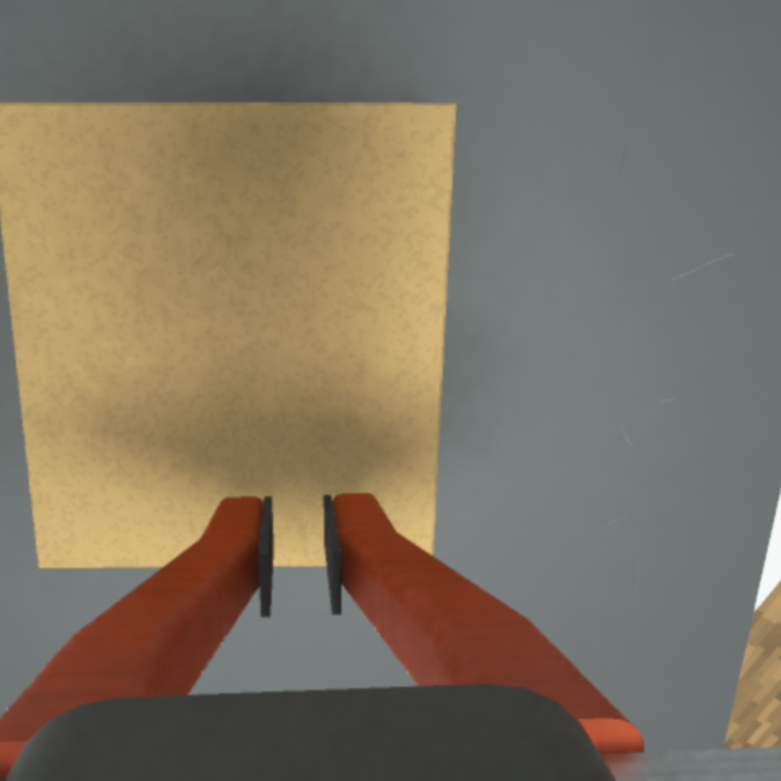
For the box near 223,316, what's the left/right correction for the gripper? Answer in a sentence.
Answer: I'd say 17 mm to the left.
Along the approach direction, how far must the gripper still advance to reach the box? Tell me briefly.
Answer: 22 mm ahead.
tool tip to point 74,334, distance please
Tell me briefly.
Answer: Around 68 mm to point 74,334.
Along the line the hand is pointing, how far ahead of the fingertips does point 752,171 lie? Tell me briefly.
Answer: Approx. 61 mm.
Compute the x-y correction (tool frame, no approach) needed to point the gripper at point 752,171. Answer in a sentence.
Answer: Jog 132 mm to the right and 79 mm up.
